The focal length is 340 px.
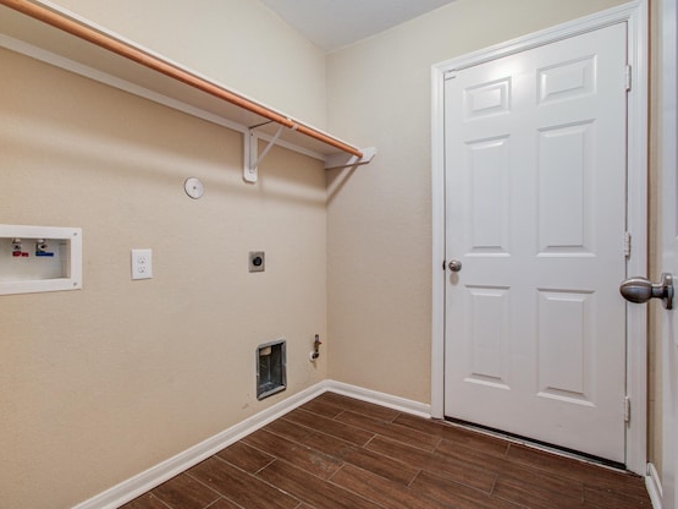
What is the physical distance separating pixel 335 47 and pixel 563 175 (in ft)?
5.60

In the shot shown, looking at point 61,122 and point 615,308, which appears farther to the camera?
point 615,308

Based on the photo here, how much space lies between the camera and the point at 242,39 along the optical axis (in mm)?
1825

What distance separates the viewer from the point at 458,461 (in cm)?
158

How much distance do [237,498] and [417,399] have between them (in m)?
1.13

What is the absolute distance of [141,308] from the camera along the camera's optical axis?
1.43m

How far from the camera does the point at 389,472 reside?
4.94 ft

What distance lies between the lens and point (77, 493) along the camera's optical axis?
125 cm

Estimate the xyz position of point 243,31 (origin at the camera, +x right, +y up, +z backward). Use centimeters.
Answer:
(-52, 121, -183)

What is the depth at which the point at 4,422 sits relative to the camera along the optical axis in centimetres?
110

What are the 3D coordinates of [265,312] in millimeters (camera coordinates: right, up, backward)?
(-429, -341, -1978)

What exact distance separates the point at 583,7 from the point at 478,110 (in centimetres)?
60

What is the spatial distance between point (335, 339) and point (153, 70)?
6.05 feet

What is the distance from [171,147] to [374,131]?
1.24 meters

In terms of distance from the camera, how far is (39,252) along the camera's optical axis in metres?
1.20

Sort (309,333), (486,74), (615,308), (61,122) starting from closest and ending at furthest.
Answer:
(61,122) → (615,308) → (486,74) → (309,333)

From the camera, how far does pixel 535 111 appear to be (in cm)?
169

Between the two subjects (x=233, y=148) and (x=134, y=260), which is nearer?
(x=134, y=260)

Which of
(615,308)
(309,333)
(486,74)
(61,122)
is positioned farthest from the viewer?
(309,333)

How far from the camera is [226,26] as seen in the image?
5.71 feet

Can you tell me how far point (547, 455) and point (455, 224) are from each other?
4.07 feet

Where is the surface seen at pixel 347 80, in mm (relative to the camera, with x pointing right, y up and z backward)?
(62, 1207, -2324)

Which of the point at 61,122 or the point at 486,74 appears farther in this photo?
the point at 486,74
